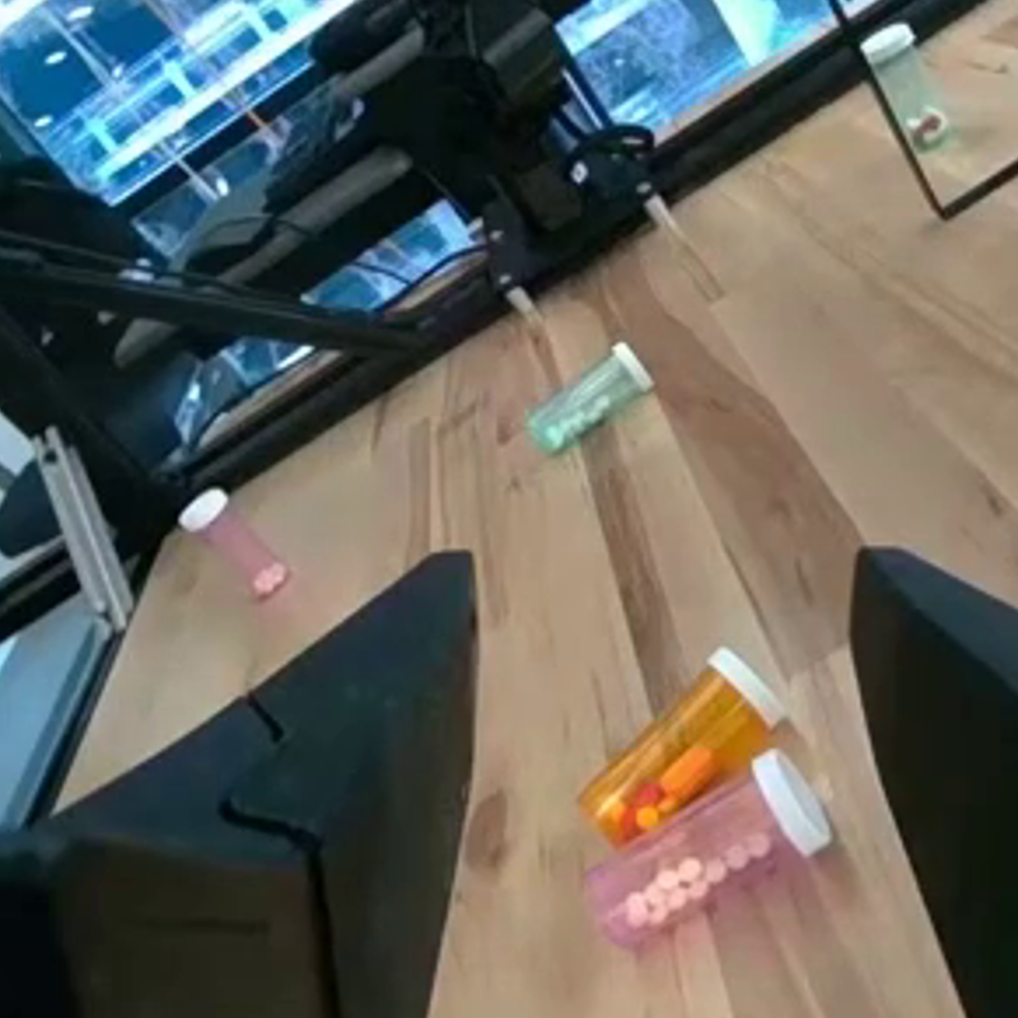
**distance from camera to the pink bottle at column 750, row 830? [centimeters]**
around 30.4cm

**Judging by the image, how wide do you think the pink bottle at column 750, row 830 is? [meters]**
around 0.025m

